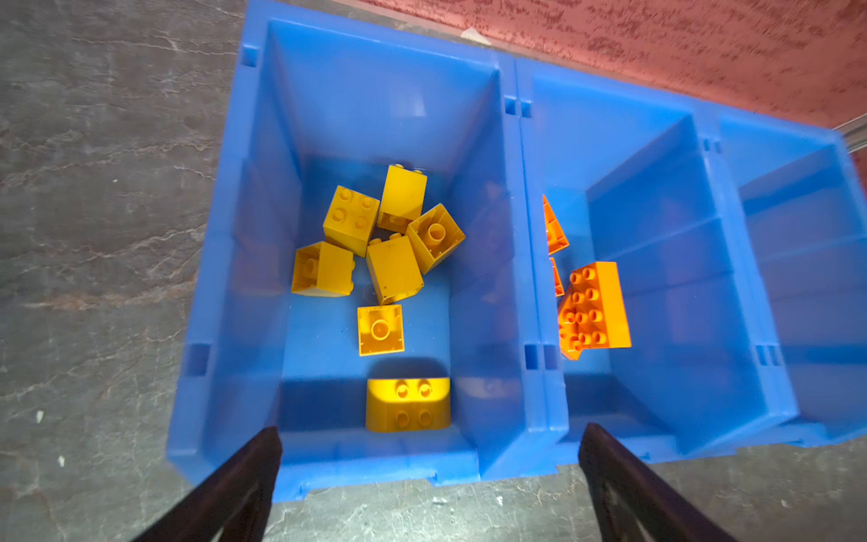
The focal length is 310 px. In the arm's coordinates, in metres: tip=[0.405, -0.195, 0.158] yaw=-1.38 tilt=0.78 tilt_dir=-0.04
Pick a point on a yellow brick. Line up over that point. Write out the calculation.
Yellow brick: at (407, 404)
Going straight down, the gripper lands at: (386, 403)
Gap right in the image ≈ 0.015 m
Gap up in the image ≈ -0.001 m
Image right, in the arm's axes = (cos(yaw), sin(yaw)) = (cos(-1.38), sin(-1.38)) = (0.190, -0.982)
Image up, in the arm's axes = (-sin(yaw), cos(yaw)) = (0.982, 0.190)
Move = gap right × image right + gap up × image up = 0.015 × (0.190, -0.982) + (-0.001) × (0.982, 0.190) = (0.002, -0.015) m
Target = tip + move = (0.405, -0.195) + (0.002, -0.015) = (0.407, -0.210) m
Distance to move = √(0.002² + (-0.015)²) = 0.015 m
Lined up before moving (within 0.02 m)? 0.015 < 0.02, so yes
